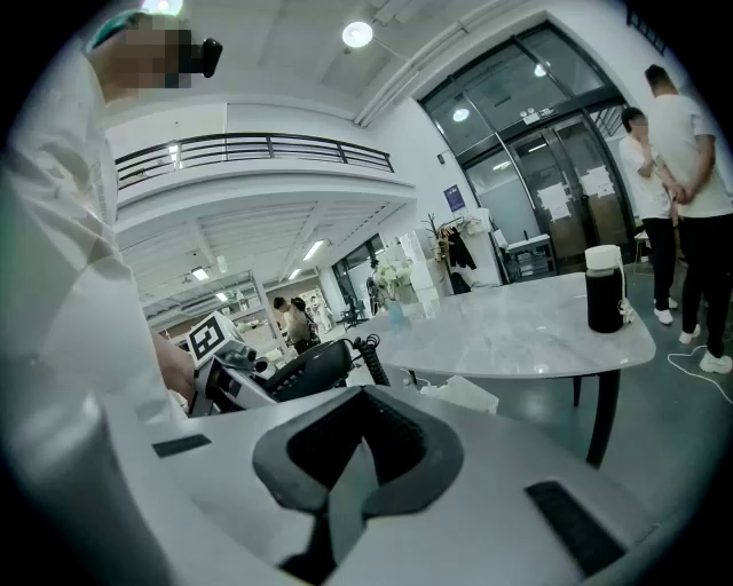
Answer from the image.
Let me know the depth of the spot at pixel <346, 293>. Looks like 4.805 metres.
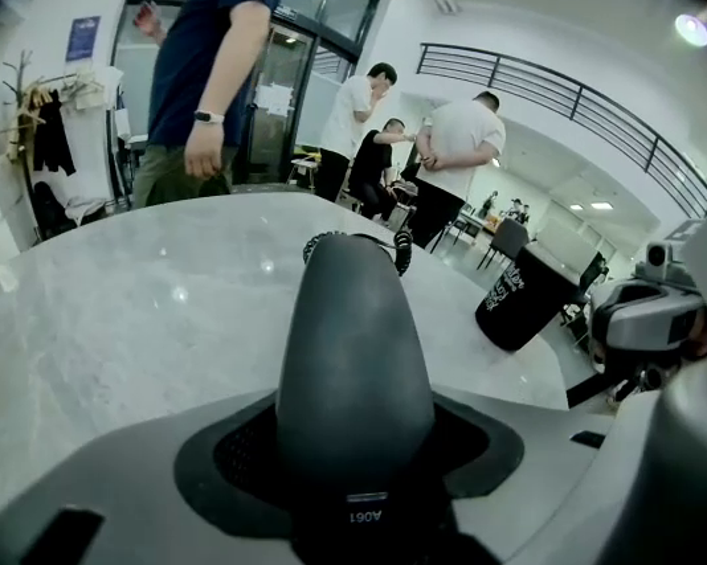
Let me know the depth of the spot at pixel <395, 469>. Looks like 0.070 metres.
